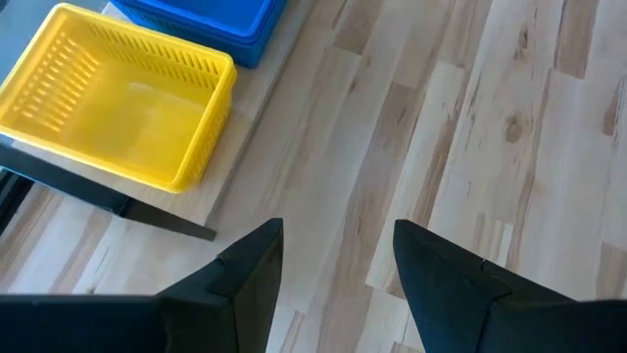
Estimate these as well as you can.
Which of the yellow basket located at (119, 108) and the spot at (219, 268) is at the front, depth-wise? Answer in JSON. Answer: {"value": "spot at (219, 268)"}
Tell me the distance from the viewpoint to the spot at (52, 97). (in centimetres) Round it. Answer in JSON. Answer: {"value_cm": 28}
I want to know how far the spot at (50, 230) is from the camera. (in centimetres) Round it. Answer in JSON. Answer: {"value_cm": 33}
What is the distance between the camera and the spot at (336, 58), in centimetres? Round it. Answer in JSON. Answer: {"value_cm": 39}
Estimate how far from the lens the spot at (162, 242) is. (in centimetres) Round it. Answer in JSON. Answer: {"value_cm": 33}
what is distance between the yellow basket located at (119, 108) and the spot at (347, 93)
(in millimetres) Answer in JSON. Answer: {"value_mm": 242}
